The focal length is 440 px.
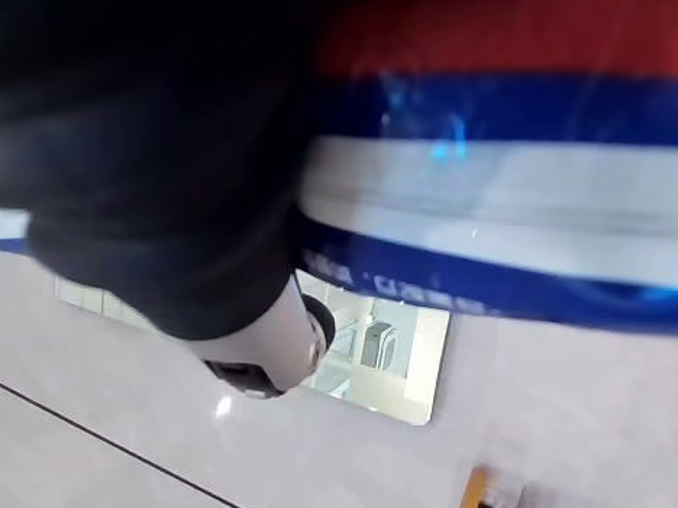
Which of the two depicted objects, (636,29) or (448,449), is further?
(448,449)

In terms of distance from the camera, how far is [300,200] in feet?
0.246

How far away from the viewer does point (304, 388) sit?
18.10 inches

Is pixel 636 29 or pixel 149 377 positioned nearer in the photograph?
pixel 636 29

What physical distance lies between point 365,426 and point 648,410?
0.790 ft

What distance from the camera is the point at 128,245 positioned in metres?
0.062

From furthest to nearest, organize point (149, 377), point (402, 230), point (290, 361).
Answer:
point (149, 377) > point (290, 361) > point (402, 230)

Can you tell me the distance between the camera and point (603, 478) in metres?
0.357

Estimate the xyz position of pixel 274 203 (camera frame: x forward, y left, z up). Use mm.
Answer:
(69, 10, 8)

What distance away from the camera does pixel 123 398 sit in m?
0.556

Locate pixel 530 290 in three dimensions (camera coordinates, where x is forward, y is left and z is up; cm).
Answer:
(6.3, -2.7, -0.5)

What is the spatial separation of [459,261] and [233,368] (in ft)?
0.180

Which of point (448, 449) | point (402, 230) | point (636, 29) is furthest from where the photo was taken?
point (448, 449)

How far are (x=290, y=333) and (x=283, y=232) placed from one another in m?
0.028

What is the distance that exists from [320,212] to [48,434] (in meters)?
0.748

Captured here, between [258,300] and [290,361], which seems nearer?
[258,300]

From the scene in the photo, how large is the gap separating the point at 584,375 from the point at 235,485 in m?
0.394

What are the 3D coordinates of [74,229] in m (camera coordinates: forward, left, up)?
(0.060, 0.037, 0.003)

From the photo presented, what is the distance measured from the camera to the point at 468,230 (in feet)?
0.210

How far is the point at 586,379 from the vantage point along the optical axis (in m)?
0.360

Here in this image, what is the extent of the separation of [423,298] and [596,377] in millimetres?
357

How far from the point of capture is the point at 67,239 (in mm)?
62

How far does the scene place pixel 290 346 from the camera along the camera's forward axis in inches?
3.79
